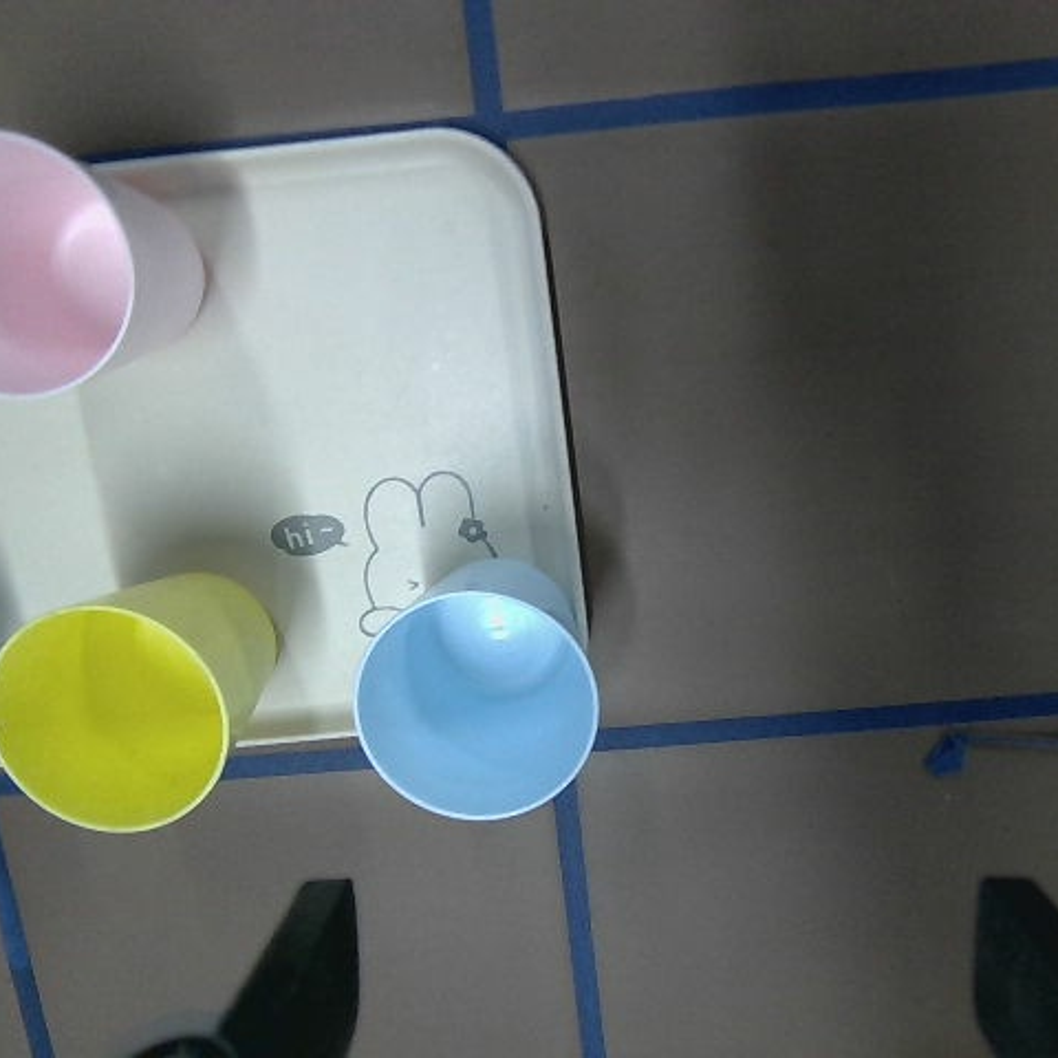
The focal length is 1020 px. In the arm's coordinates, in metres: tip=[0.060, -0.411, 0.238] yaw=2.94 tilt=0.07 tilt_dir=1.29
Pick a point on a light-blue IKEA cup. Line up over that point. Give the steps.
Light-blue IKEA cup: at (474, 684)
Going straight down, the gripper lands at: (635, 570)
Error right in the picture ≈ -0.063 m
Error up in the picture ≈ -0.041 m
Picture right, in the arm's axes = (cos(yaw), sin(yaw)) = (cos(2.94), sin(2.94)) = (-0.980, 0.200)
Picture up, in the arm's axes = (-sin(yaw), cos(yaw)) = (-0.200, -0.980)
Move = error right × picture right + error up × picture up = -0.063 × (-0.980, 0.200) + (-0.041) × (-0.200, -0.980) = (0.070, 0.028) m
Goal = tip + move = (0.060, -0.411) + (0.070, 0.028) = (0.130, -0.383) m
Length of the move = √(0.070² + 0.028²) = 0.075 m
Lined up to begin with (within 0.02 m)? 0.075 ≥ 0.02, so no
